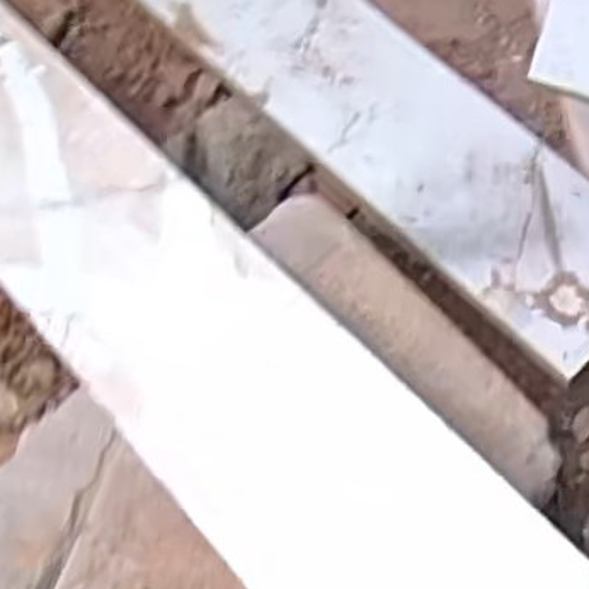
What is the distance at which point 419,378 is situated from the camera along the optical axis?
0.448 m

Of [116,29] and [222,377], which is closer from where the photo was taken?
[222,377]

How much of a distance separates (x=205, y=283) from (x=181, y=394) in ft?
0.169

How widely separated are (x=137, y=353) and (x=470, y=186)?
7.30 inches

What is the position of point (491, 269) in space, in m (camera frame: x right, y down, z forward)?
(0.097, -0.012, 0.481)

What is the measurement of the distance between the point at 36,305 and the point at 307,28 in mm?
208

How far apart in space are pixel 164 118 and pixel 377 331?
20.7cm

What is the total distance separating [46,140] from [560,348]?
0.932 feet

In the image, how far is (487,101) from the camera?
1.775 ft

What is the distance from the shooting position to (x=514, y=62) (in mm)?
563

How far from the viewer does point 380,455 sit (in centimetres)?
41.1

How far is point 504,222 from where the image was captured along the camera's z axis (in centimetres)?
49.4

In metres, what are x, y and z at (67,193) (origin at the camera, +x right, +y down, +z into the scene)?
(-0.112, -0.052, 0.515)

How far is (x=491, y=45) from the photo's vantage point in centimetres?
56.7

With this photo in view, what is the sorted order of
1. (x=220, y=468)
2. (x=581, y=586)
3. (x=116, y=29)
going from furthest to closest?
(x=116, y=29) > (x=220, y=468) > (x=581, y=586)

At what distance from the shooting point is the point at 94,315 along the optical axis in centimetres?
47.8

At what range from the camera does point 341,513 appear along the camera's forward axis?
409 mm

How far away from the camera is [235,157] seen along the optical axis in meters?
0.530

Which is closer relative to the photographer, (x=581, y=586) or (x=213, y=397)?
(x=581, y=586)

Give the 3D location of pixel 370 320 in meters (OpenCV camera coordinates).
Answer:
(0.035, 0.012, 0.459)

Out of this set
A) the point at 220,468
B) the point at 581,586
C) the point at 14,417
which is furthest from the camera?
the point at 14,417

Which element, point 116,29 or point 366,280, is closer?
point 366,280

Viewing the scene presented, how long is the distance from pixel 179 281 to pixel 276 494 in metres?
0.111
